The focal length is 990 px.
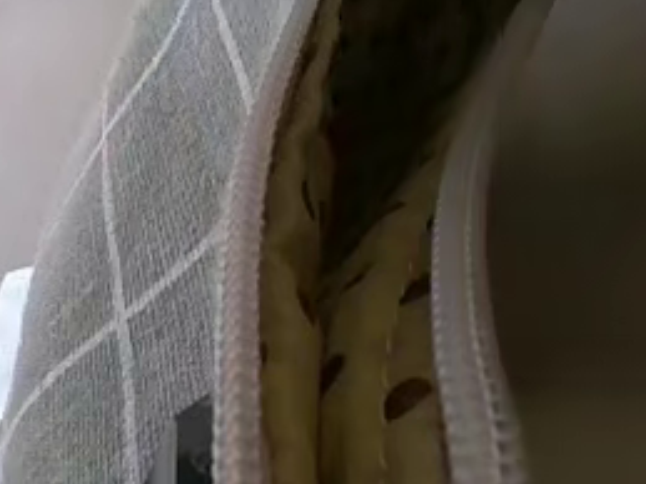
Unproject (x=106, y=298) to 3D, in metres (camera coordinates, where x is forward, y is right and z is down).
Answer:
(0.125, -0.028, 0.007)

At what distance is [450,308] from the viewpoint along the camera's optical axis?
73 millimetres

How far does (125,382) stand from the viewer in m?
0.114

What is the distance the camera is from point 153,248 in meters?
0.121

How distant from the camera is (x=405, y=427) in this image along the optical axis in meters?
0.070

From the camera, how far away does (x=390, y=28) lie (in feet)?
0.465

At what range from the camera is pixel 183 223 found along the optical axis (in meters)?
0.117

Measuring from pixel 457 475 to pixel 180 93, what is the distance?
3.15 inches

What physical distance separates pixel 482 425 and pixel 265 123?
0.041 metres

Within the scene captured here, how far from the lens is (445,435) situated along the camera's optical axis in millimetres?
66

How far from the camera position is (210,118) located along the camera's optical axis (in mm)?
121

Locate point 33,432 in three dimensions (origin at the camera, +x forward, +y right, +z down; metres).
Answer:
(0.126, -0.038, 0.025)

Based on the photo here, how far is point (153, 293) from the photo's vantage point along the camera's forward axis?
0.117 metres

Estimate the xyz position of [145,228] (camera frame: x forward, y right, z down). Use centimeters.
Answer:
(12.4, -2.2, -0.2)
